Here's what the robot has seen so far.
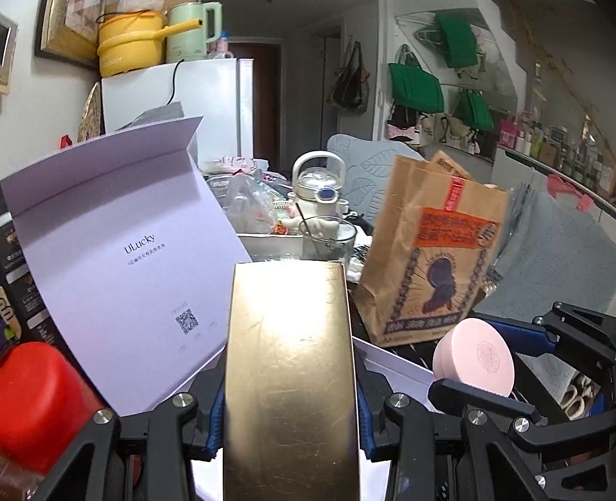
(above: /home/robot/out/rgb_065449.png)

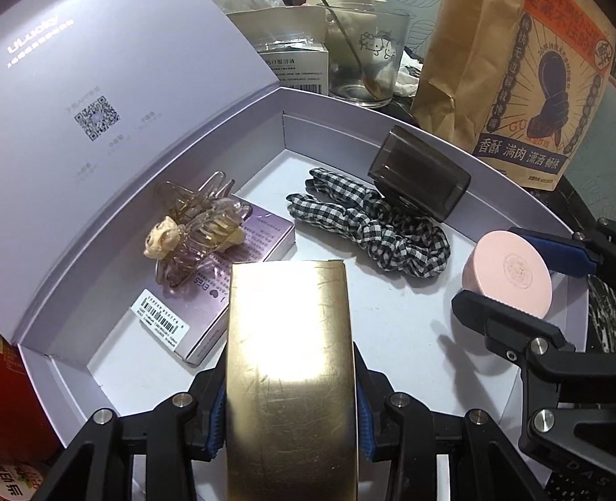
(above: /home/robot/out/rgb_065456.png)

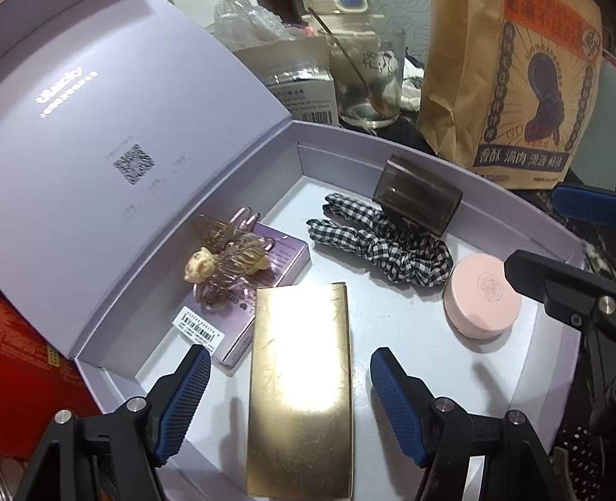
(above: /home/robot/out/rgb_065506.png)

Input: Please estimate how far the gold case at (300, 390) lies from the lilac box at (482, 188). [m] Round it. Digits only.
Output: 0.15
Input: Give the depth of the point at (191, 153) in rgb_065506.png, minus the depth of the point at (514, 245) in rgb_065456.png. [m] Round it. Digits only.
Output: 0.04
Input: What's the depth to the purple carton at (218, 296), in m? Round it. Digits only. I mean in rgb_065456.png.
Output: 0.12
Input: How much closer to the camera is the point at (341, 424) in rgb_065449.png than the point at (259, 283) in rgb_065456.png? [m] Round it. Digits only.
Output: 0.03
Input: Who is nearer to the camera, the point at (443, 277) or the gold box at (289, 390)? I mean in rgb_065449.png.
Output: gold box at (289, 390)
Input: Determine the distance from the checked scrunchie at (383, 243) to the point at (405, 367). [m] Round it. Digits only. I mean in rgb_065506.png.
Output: 0.07
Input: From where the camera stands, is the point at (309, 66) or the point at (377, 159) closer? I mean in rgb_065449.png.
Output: point at (377, 159)
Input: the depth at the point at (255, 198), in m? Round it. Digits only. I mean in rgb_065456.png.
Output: 0.18
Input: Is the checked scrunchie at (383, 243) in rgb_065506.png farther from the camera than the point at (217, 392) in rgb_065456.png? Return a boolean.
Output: true
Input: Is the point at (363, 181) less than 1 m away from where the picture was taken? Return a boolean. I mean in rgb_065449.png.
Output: true
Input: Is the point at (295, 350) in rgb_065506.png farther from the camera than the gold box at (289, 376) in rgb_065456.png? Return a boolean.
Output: true
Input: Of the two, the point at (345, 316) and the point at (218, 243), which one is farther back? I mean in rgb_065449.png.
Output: point at (218, 243)
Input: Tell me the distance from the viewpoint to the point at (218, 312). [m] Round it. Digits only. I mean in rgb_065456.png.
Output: 0.12
